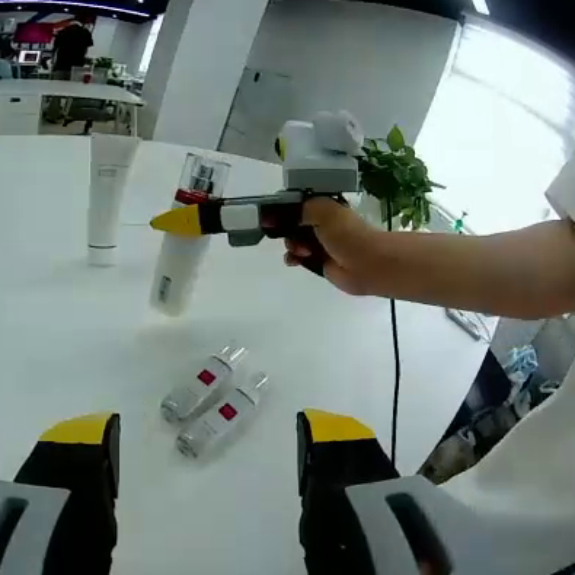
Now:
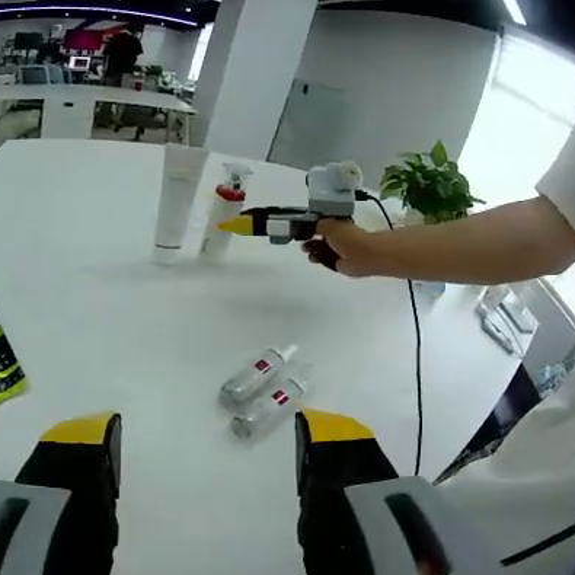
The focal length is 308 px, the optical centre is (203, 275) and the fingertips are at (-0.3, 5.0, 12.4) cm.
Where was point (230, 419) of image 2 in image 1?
[174, 438]
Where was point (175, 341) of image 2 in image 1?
[110, 352]
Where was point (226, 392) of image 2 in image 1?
[167, 408]
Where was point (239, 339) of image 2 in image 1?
[180, 348]
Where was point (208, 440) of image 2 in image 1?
[155, 460]
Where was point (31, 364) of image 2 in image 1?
out of view
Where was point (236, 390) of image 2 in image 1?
[176, 406]
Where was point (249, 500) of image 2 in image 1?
[204, 523]
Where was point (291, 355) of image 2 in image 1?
[239, 363]
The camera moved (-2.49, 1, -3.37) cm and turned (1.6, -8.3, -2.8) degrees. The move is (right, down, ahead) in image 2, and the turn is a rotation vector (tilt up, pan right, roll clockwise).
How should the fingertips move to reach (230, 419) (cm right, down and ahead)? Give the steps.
Match in image 1: (174, 438)
Lens distortion: too large to triangulate
Depth: about 29.0 cm
Right of the camera: about 2.8 cm
Down from the camera: about 14.8 cm
From the fingertips = (right, down, depth) - fingertips = (2.8, 14.8, 29.0) - (-0.3, 5.0, 12.4) = (3.1, 9.8, 16.6) cm
Would the fingertips close on that exact spot? no
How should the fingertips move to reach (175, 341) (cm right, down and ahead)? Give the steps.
Match in image 1: (110, 352)
Lens distortion: too large to triangulate
Depth: about 35.7 cm
Right of the camera: about -3.3 cm
Down from the camera: about 7.8 cm
From the fingertips = (right, down, depth) - fingertips = (-3.3, 7.8, 35.7) - (-0.3, 5.0, 12.4) = (-3.0, 2.8, 23.3) cm
Would the fingertips close on that exact spot? no
